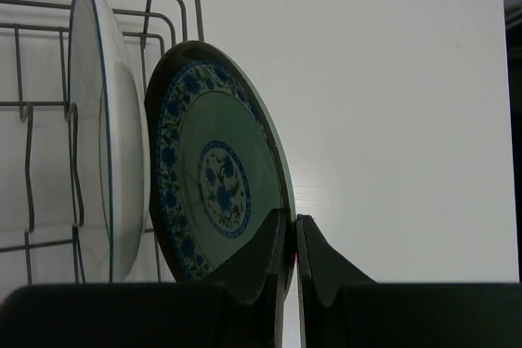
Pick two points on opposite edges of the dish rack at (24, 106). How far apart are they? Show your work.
True span ≈ 18.6 cm
Edges: (37, 23), (37, 249)
Span in pixels = 249 − 23 = 226 px
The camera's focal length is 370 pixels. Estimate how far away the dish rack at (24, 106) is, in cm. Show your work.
Distance from the camera = focal length × true span ÷ span in pixels = 370 × 18.6 ÷ 226 = 30.5 cm
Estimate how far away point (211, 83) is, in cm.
19.1
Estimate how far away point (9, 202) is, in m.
0.286
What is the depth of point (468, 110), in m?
0.500
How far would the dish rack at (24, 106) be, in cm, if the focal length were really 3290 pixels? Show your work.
Distance from the camera = focal length × true span ÷ span in pixels = 3290 × 18.6 ÷ 226 = 270.8 cm
